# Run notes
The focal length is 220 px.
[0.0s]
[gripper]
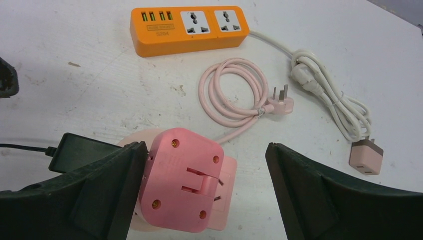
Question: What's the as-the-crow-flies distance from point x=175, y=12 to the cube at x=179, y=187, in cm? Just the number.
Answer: 22.4

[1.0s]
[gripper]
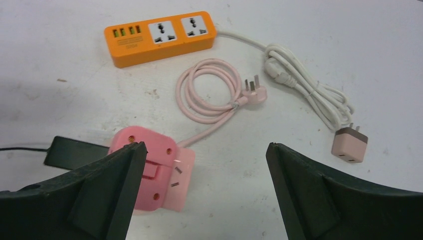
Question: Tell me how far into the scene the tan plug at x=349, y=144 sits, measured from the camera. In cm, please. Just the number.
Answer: 33.2

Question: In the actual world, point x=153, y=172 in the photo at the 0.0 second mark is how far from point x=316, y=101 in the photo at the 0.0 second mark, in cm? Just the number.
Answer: 31.8

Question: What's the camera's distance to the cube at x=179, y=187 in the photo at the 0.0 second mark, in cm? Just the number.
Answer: 14.2

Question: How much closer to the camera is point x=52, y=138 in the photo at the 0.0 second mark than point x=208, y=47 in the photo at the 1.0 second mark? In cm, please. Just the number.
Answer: 13.0

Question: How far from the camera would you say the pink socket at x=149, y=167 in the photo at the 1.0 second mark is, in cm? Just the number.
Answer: 19.1

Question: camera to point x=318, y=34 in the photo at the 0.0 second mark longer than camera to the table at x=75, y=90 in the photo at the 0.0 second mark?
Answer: yes

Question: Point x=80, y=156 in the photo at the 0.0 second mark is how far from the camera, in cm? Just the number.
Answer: 16.2

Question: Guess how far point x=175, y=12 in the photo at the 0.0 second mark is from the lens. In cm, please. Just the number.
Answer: 27.3

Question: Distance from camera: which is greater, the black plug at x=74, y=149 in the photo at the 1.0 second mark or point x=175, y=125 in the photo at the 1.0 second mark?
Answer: point x=175, y=125 in the photo at the 1.0 second mark

